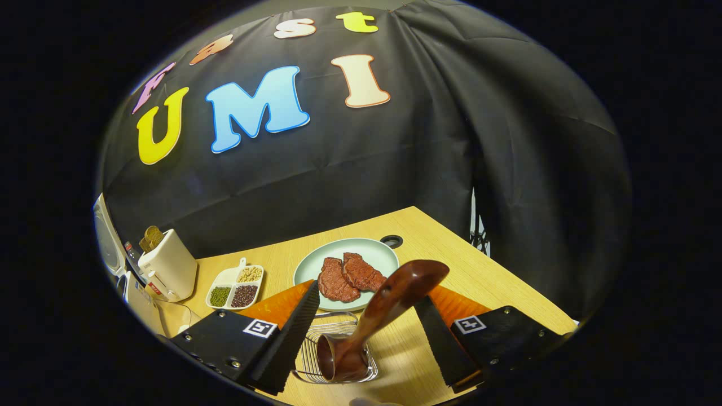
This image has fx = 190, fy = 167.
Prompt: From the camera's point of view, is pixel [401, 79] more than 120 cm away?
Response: No.

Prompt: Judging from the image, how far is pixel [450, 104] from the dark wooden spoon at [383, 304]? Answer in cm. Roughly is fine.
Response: The dark wooden spoon at [383, 304] lies at a distance from pixel [450, 104] of about 76 cm.

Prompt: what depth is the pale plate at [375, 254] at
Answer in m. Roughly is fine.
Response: The range from the camera to the pale plate at [375, 254] is 0.35 m.

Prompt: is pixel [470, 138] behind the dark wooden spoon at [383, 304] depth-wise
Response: Yes.

